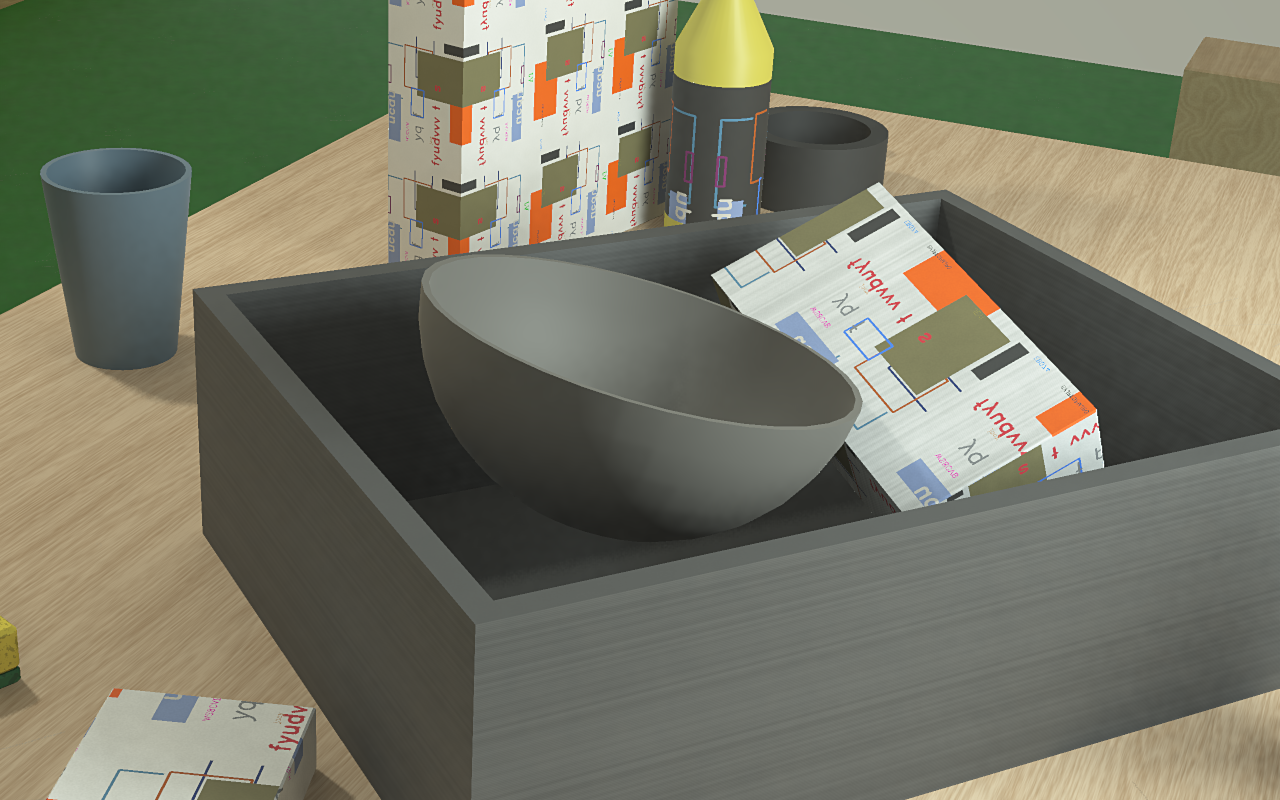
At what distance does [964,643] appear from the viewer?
0.742 meters

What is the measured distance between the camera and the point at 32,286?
3494mm

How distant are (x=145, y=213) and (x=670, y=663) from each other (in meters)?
0.479

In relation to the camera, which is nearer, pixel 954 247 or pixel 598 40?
pixel 954 247

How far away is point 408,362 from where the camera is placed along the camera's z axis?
3.017 feet

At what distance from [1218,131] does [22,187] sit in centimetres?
229.0

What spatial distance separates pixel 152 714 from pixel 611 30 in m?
0.622

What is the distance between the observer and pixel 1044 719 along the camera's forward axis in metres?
0.781

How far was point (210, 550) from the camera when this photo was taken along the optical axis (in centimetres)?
90.3

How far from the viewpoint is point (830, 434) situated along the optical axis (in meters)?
0.759

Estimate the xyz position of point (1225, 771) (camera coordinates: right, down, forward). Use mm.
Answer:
(230, 146, 790)

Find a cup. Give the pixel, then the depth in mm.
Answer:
[120,251], 1036 mm

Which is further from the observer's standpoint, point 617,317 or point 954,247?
point 954,247

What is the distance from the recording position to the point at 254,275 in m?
1.205

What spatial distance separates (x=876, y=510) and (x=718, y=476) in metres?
0.132

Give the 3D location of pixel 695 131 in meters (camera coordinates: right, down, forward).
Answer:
(0.035, -0.168, 1.257)

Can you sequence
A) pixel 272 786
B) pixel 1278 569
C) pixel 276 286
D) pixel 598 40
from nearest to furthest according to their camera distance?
pixel 272 786 → pixel 1278 569 → pixel 276 286 → pixel 598 40

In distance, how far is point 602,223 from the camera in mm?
1285
